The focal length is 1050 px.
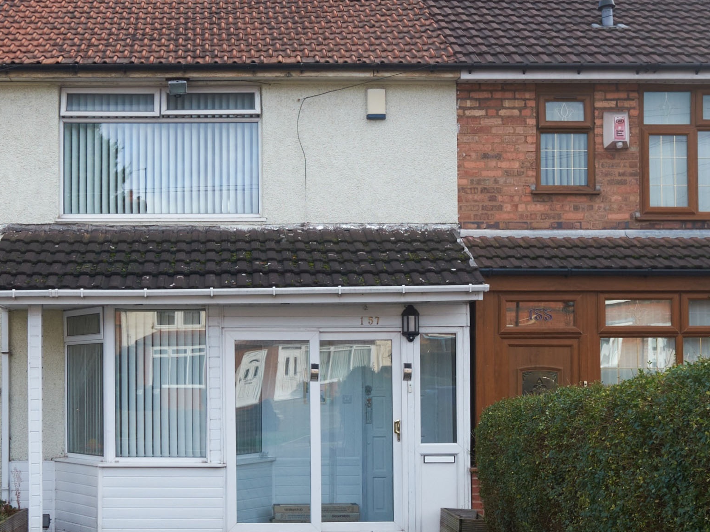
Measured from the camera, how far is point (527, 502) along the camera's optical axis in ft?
29.1

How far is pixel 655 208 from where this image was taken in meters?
12.7

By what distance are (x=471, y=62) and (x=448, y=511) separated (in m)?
4.99

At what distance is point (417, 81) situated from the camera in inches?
487

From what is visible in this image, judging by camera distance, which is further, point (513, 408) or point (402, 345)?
point (402, 345)

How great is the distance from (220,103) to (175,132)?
2.06 feet

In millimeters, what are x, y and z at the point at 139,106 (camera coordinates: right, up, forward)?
(-2523, 1872, 12126)

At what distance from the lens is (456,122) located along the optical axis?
12406 millimetres

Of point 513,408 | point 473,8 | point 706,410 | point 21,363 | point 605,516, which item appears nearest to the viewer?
point 706,410

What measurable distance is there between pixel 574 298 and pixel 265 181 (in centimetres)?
369

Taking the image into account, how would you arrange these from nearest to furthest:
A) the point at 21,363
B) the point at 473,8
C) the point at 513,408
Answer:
1. the point at 513,408
2. the point at 21,363
3. the point at 473,8

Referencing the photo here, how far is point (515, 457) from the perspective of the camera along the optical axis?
362 inches

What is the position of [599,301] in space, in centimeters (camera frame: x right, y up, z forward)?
(268, -39, 1199)

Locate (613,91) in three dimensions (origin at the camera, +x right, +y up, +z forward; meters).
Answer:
(3.01, 2.04, 12.69)

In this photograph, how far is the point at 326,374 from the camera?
11.5 m

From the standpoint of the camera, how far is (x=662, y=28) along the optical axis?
13.4 meters

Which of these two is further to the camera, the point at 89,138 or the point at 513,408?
the point at 89,138

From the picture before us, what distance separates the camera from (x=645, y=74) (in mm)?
12529

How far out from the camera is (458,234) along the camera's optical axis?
40.0ft

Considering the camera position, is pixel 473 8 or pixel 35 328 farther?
pixel 473 8

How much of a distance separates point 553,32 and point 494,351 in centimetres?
408

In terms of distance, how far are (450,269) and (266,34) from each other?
379 centimetres

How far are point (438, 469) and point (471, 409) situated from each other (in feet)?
2.49
